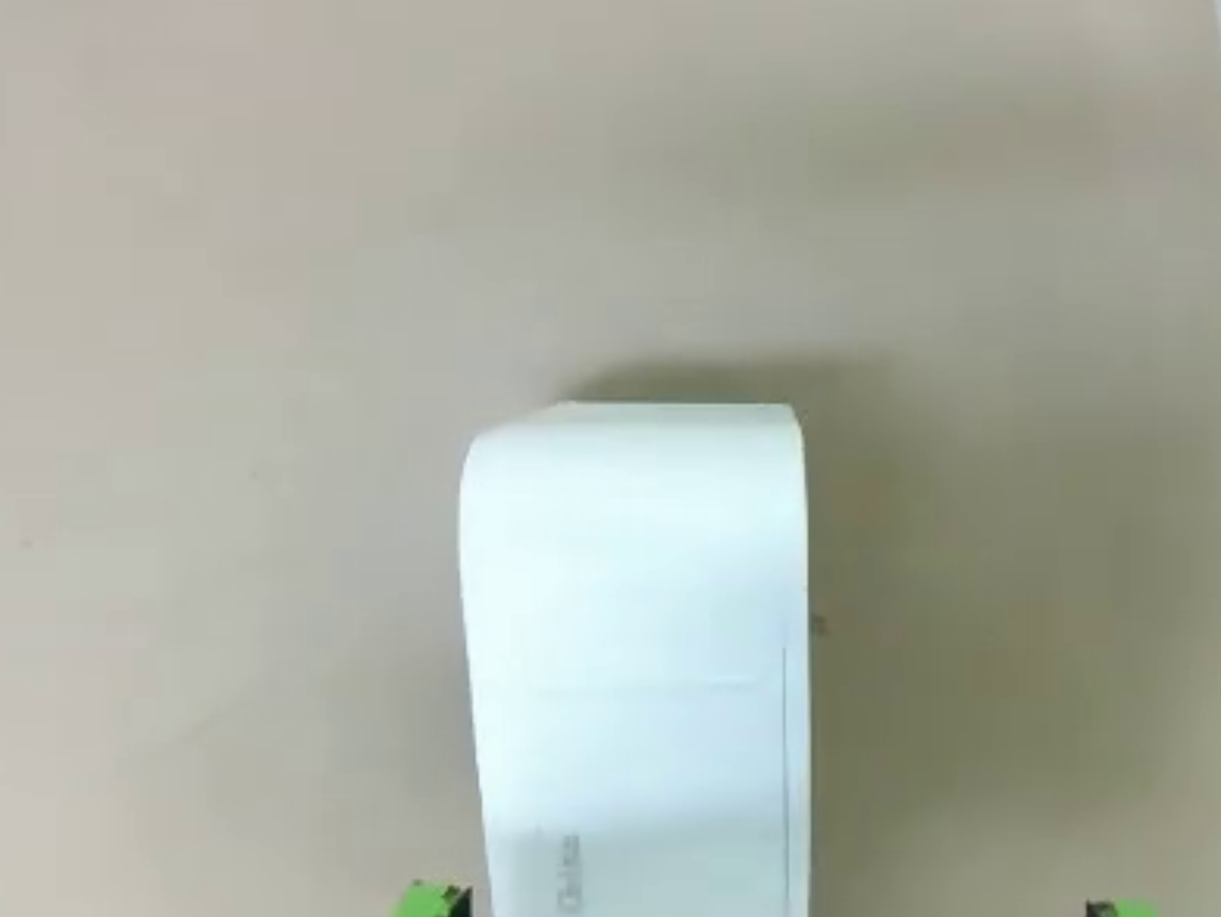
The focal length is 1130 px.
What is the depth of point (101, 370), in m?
0.214
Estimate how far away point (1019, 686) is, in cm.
22.1
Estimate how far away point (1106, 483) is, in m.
0.212
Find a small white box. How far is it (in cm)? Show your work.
Location: (643, 768)
Edge pixels: (483, 804), (809, 804)
Apparent span = 809 - 483 = 326 px
True span: about 4.5 cm
Distance = focal length * true span / apparent span = 1130 * 4.5 / 326 = 15.6 cm
